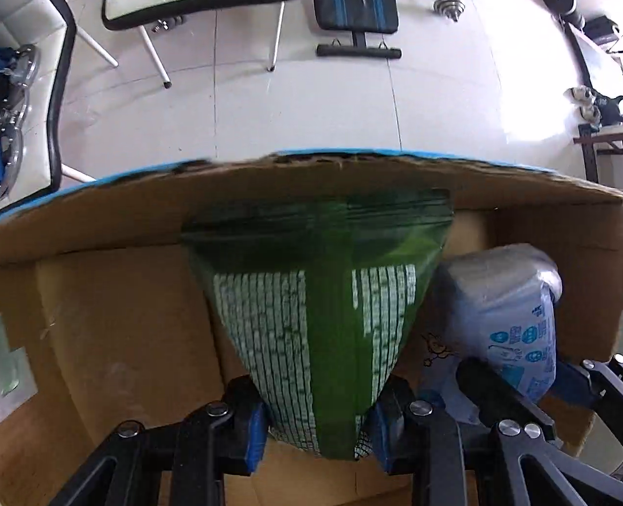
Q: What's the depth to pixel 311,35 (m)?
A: 0.816 m.
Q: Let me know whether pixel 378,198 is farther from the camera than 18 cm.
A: No.
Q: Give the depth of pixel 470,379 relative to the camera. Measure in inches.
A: 3.9 in.
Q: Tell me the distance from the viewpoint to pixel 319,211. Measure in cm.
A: 8.2 cm.
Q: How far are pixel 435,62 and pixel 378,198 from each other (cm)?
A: 119.7 cm.
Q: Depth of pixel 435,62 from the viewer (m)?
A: 0.917 m.
